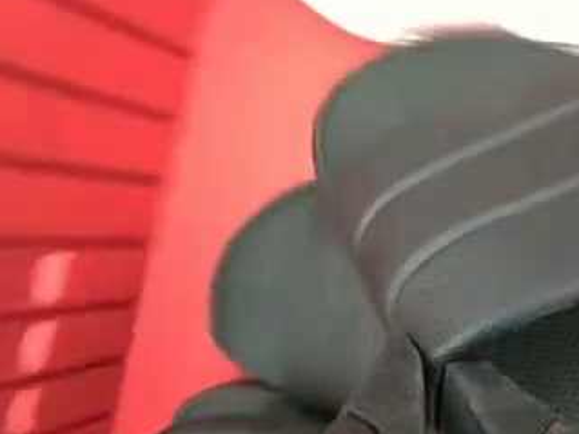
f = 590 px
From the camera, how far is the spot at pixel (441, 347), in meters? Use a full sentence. The spot at pixel (441, 347) is at a depth of 0.095 m.
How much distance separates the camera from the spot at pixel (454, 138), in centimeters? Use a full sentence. The camera is separated from the spot at pixel (454, 138) by 14.8 cm.
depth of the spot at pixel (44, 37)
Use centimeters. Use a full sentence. The range from the camera to the spot at pixel (44, 37) is 23.7 cm.
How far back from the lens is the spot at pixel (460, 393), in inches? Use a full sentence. The estimated depth of the spot at pixel (460, 393) from the camera is 3.2 in.
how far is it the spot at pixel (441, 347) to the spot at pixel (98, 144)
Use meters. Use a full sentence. A string stretched from the spot at pixel (441, 347) to the spot at pixel (98, 144) would measure 0.209 m.
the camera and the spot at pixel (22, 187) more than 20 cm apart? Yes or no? Yes.
